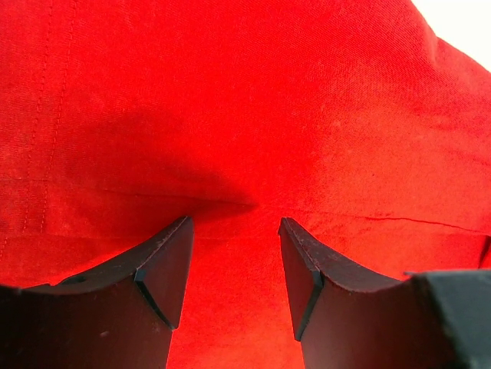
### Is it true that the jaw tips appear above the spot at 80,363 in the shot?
Yes.

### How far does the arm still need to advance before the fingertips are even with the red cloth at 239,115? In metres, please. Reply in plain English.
Approx. 0.028 metres.

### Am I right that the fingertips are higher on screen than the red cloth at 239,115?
No.

